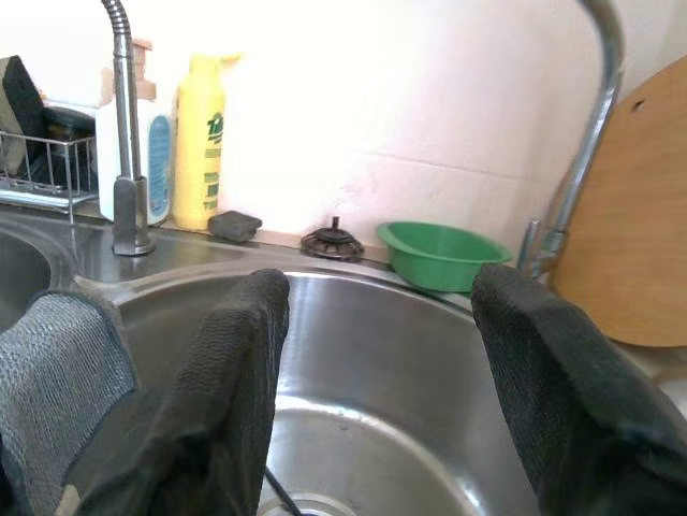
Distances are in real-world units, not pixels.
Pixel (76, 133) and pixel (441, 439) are 46.9 cm apart.
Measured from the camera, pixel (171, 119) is 44.7 cm away.
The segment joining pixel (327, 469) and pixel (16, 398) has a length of 27.8 cm.
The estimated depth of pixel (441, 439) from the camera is 40.6 cm.
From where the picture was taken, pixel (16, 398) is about 22.4 cm away.
